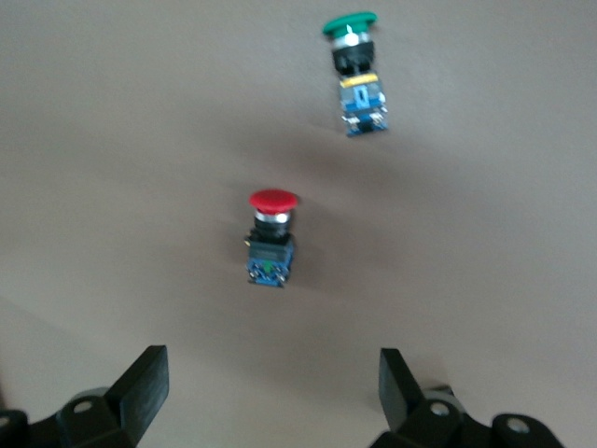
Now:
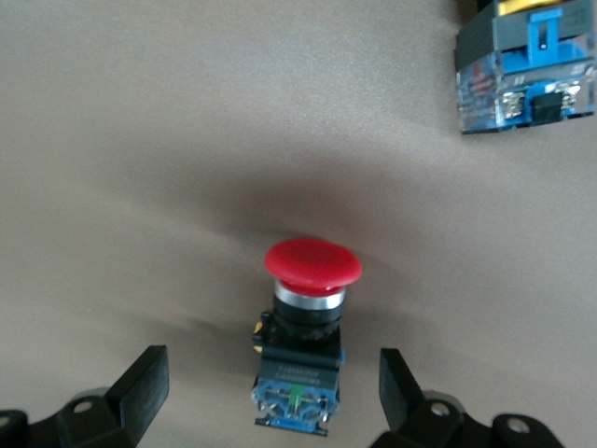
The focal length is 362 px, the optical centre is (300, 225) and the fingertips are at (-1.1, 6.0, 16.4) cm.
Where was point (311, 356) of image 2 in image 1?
[273, 245]
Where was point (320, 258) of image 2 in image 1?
[277, 197]
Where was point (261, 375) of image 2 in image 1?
[249, 256]
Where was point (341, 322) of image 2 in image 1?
[288, 231]
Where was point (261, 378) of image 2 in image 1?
[249, 257]
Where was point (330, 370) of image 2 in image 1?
[282, 252]
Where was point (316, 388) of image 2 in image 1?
[276, 262]
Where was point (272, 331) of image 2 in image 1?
[254, 235]
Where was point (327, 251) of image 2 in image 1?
[282, 194]
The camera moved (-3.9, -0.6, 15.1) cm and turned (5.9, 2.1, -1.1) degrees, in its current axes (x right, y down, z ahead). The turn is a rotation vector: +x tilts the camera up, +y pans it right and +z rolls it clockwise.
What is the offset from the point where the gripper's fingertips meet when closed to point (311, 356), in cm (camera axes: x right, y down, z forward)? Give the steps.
In image 1: (273, 245)
Lens distortion: small
Corrected for the turn = (273, 245) rotated by (-5.9, -2.1, 1.1) degrees = (258, 282)
Shift in y = 282 - 356 = -74 px
Pixels from centre = 282 - 225 = 57 px
Depth = (focal length × move down - pixels from centre × move ahead) / shift = (362 × (-0.6) - 57 × 15.1) / (-74) = (-217.2 - 860.7) / (-74) = -1077.9 / (-74) = 14.6 cm
Right of the camera = (x - centre x) × depth / focal length = (311 - 300) × 14.6 / 362 = 0.4 cm
Down from the camera = (y - centre y) × depth / focal length = (356 - 225) × 14.6 / 362 = 5.3 cm
From the fingertips = (right, down, depth) - fingertips = (0.4, 5.3, 14.6) - (-1.1, 6.0, 16.4) = (1.5, -0.7, -1.8) cm
Between the fingers? yes
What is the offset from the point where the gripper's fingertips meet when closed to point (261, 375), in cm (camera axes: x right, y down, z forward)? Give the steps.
In image 1: (249, 256)
Lens distortion: small
Corrected for the turn = (249, 256) rotated by (-5.9, -2.1, 1.1) degrees = (234, 293)
Shift in y = 293 - 375 = -82 px
Pixels from centre = 293 - 225 = 68 px
Depth = (focal length × move down - pixels from centre × move ahead) / shift = (362 × (-0.6) - 68 × 15.1) / (-82) = (-217.2 - 1026.8) / (-82) = -1244 / (-82) = 15.2 cm
Right of the camera = (x - centre x) × depth / focal length = (261 - 300) × 15.2 / 362 = -1.6 cm
Down from the camera = (y - centre y) × depth / focal length = (375 - 225) × 15.2 / 362 = 6.3 cm
From the fingertips = (right, down, depth) - fingertips = (-1.6, 6.3, 15.2) - (-1.1, 6.0, 16.4) = (-0.5, 0.3, -1.2) cm
Between the fingers? yes
